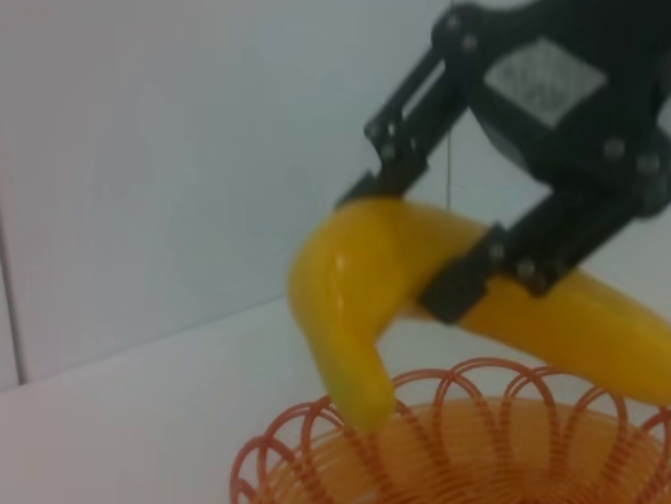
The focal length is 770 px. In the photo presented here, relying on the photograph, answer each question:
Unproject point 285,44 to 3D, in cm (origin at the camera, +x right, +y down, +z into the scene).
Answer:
(-3.4, -14.1, 52.4)

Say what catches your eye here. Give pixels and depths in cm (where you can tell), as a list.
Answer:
- white wall (194, 132): 48.9 cm
- banana (370, 270)
- basket (471, 474): 31.2 cm

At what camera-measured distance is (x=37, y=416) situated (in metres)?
0.41

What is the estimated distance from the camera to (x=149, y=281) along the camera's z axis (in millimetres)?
490

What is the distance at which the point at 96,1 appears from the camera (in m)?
0.43

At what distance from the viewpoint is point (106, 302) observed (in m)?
0.47

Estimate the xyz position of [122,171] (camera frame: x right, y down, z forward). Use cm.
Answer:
(-12.7, -4.8, 46.0)

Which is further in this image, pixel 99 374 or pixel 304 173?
pixel 304 173

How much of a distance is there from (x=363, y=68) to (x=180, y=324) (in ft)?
0.77

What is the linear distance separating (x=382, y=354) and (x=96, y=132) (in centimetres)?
21.5

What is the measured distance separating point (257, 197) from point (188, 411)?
6.99 inches

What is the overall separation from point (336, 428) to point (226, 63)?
0.28 meters

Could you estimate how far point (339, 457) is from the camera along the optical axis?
0.30m

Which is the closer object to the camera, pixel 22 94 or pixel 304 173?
pixel 22 94

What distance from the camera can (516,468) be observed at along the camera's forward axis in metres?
0.31

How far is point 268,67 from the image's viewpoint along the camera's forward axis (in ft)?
1.70

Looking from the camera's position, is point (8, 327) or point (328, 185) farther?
point (328, 185)

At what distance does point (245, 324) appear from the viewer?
1.728 ft
